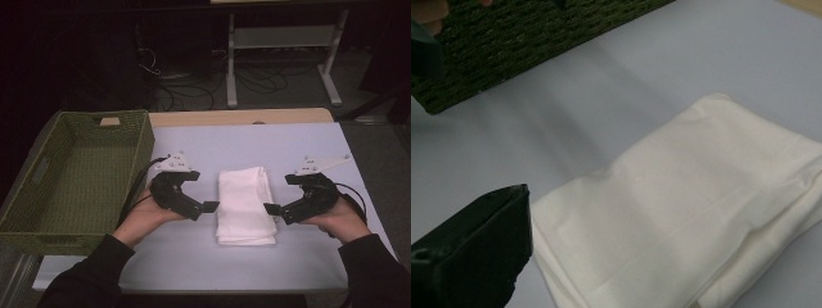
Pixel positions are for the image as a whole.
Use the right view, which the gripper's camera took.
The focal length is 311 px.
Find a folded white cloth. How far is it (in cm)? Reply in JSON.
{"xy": [690, 214], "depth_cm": 21.1}
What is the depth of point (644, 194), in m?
0.22
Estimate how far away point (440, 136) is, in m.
0.32
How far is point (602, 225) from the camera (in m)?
0.21
